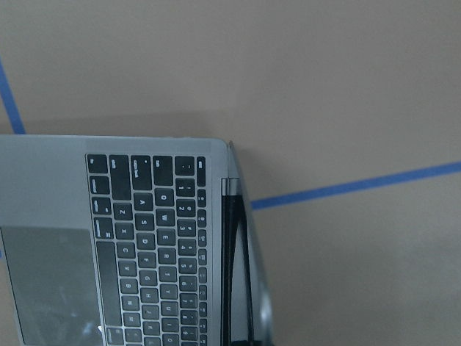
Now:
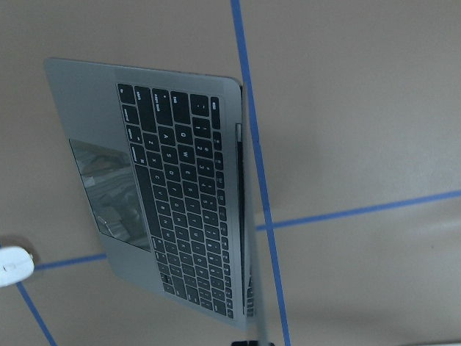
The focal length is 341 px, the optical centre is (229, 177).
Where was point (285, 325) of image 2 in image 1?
out of view
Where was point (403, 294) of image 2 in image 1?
out of view
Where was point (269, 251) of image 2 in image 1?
out of view
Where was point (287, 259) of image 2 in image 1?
out of view
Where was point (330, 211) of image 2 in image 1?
out of view
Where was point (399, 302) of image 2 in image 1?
out of view
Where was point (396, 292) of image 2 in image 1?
out of view
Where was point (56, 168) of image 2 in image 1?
out of view
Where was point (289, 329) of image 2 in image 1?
out of view
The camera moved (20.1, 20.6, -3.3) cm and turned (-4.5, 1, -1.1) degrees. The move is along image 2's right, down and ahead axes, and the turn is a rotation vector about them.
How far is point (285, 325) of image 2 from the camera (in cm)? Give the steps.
Same point in image 1: out of view, so can't triangulate
Depth ≈ 57.7 cm
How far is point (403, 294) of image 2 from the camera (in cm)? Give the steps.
Same point in image 1: out of view, so can't triangulate
Depth ≈ 56.2 cm
